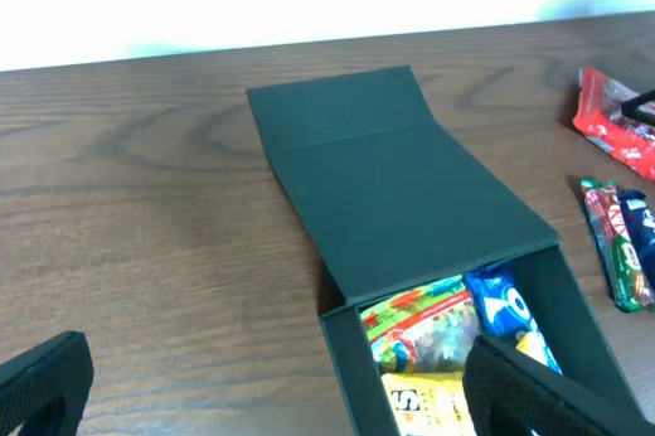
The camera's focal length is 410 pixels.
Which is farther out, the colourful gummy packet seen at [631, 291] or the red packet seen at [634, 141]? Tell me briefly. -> Farther: the red packet
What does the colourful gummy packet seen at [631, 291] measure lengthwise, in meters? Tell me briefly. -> Best guess, 0.137 meters.
